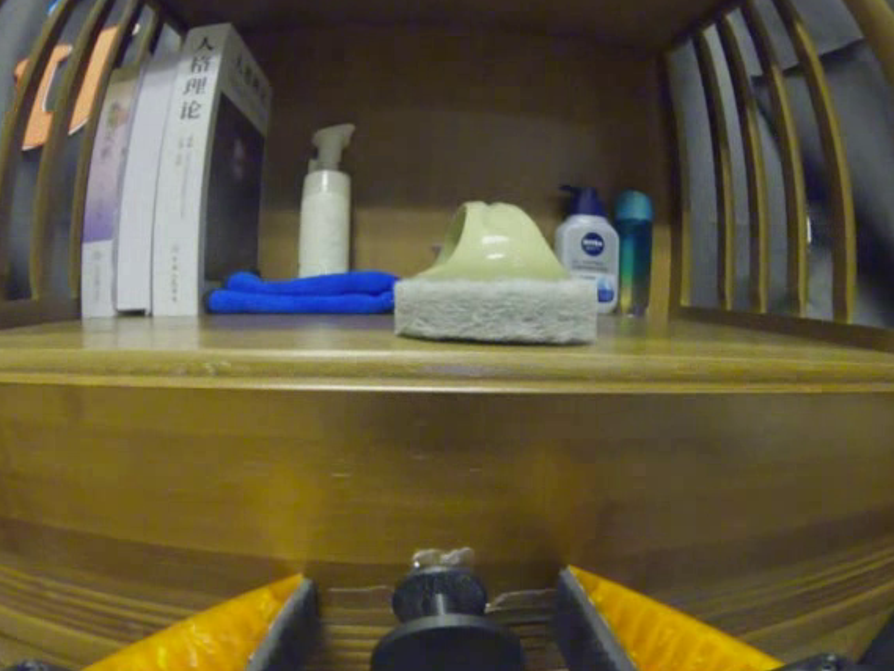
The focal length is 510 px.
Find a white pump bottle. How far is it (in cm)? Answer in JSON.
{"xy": [326, 189], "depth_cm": 41.0}
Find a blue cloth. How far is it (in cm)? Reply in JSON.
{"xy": [352, 291], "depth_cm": 33.5}
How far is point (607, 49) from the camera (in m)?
0.423
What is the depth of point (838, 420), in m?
0.136
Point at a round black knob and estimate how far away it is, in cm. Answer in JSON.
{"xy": [451, 656], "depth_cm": 9.9}
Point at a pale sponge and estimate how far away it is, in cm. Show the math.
Pixel: (514, 310)
Edges: (394, 309), (597, 311)
Apparent span = √((597 - 394)² + (311 - 309)²) = 203 px
Real span ≈ 6.6 cm
Depth = focal length × real span / apparent span = 510 × 6.6 / 203 = 16.6 cm
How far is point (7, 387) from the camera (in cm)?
11.8
